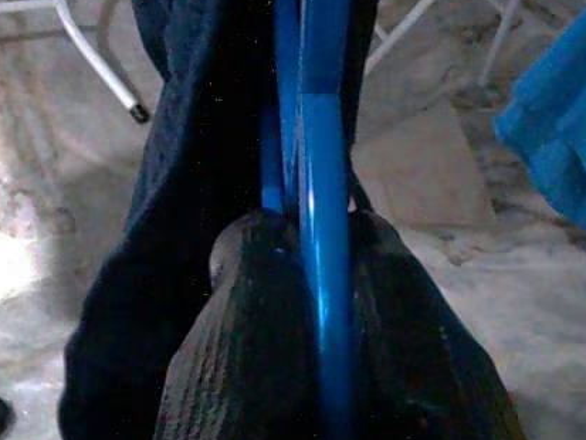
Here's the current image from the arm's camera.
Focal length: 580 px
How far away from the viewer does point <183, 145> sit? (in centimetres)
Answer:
10.9 centimetres.
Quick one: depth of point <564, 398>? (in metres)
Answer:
0.843 metres.
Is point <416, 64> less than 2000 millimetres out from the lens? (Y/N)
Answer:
Y.
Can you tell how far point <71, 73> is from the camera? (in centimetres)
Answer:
103.7 centimetres.
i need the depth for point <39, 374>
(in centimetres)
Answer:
72.5 centimetres.
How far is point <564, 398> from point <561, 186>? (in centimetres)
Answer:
30.6 centimetres.
